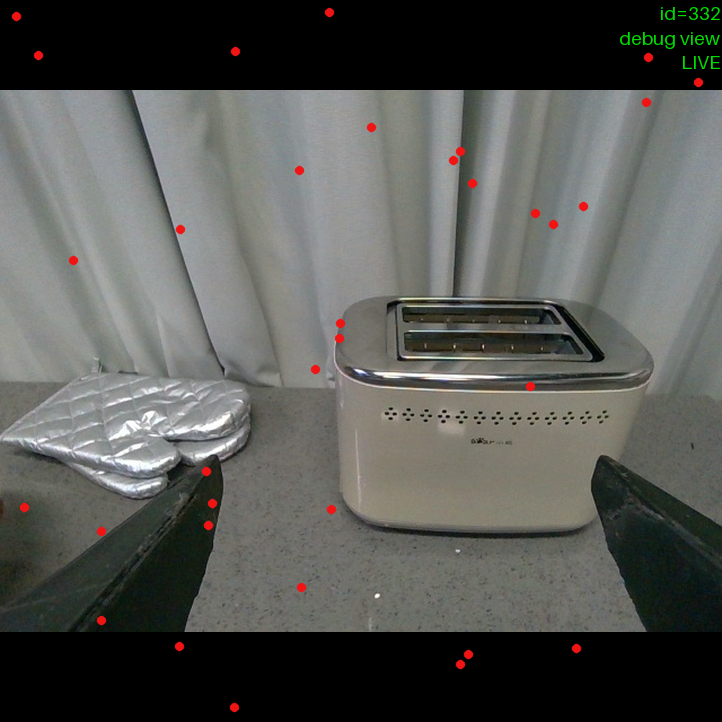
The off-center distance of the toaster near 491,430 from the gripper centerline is 0.090 m right.
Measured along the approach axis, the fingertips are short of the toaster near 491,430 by 0.196 m.
